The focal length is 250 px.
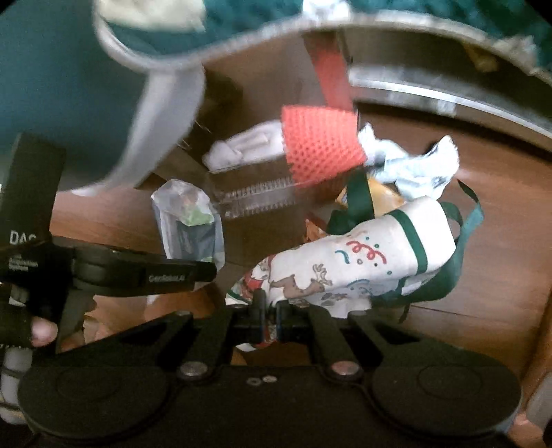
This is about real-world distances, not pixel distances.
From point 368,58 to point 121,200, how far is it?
0.498 meters

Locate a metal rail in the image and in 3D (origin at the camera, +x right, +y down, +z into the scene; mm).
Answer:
[431, 93], at (153, -134, 181)

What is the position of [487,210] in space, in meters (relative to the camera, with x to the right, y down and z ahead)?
(0.274, -0.030, 0.236)

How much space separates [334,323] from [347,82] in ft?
0.750

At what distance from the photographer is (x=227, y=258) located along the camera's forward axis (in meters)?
0.365

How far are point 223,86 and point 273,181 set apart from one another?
0.208 meters

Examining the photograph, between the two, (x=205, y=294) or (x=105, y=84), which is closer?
(x=105, y=84)

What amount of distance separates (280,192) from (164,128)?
0.558 feet

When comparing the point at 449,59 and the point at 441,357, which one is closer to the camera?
the point at 441,357

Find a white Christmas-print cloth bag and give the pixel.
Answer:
(348, 265)

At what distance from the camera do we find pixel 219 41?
11.8 centimetres

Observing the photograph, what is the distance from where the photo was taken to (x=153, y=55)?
4.14 inches

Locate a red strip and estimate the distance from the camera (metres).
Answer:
(331, 75), 0.211 metres

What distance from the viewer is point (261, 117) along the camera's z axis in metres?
0.361

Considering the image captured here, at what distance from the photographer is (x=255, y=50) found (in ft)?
1.237

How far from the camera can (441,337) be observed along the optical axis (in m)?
0.268

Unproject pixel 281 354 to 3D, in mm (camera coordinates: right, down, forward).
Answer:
(17, 172, 343)

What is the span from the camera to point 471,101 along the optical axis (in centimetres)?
16.2

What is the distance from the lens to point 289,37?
0.354 metres
